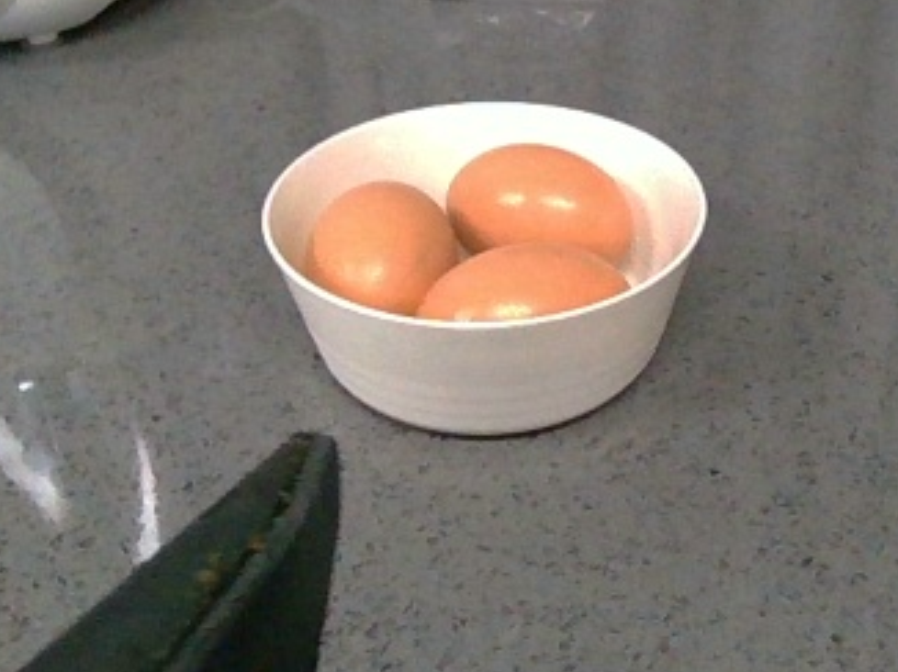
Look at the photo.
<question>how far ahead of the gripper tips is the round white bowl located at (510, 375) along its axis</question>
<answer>133 mm forward.</answer>
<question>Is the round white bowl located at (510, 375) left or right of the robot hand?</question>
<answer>Going by the photo, left.</answer>
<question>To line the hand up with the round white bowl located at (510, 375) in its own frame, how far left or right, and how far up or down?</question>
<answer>It's 26 mm left and 93 mm down in the gripper's frame.</answer>
